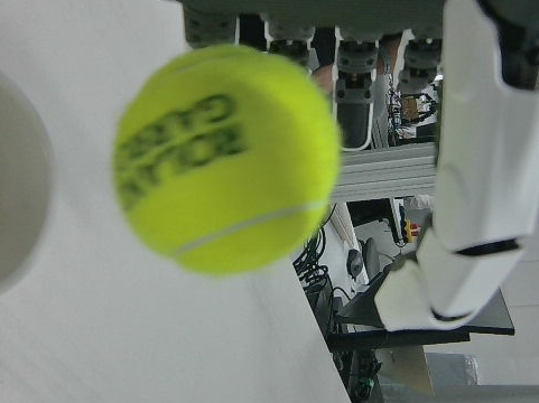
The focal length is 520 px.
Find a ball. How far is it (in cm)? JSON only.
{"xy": [228, 146], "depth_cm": 9.6}
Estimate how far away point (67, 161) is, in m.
0.369
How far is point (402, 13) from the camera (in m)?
0.097
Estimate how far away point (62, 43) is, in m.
0.377
